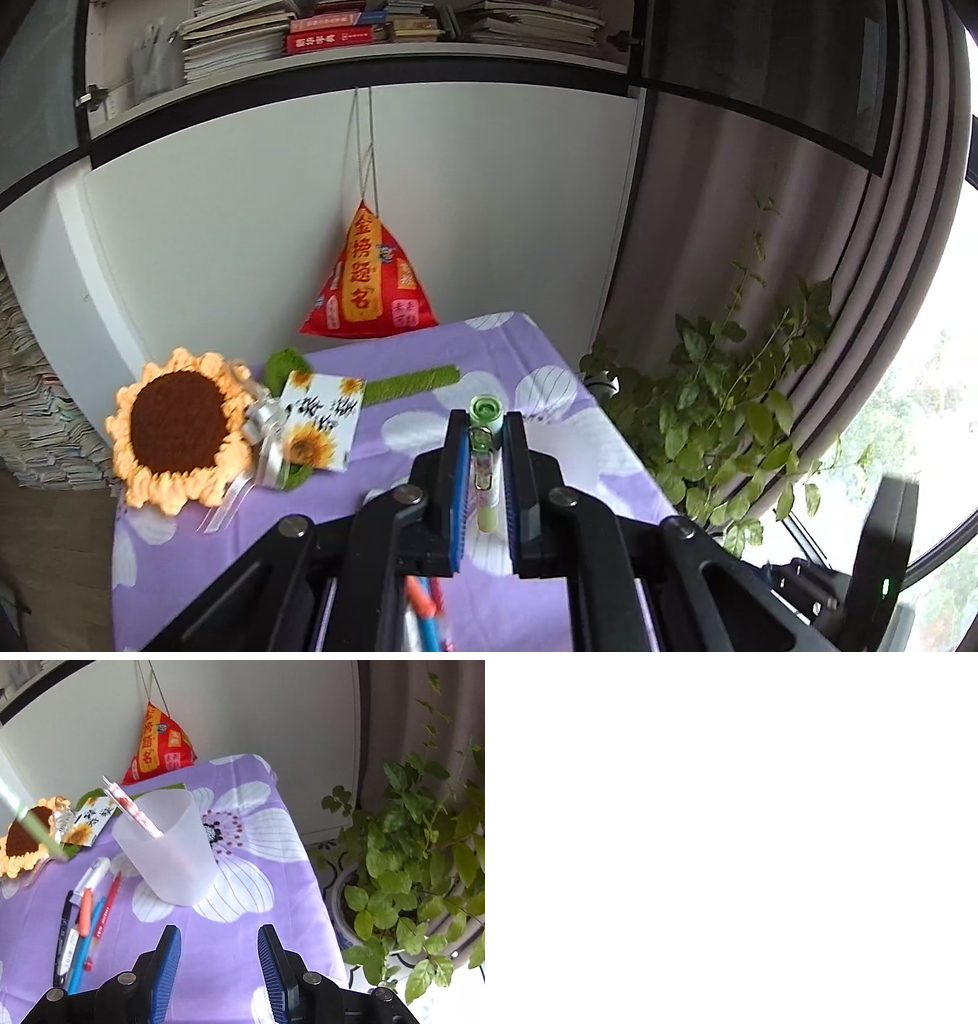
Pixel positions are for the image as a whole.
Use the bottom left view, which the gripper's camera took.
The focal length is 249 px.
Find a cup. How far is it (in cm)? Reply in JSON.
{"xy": [168, 850], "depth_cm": 18.8}
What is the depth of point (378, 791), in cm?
68.8
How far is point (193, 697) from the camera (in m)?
0.515
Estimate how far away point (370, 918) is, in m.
0.388
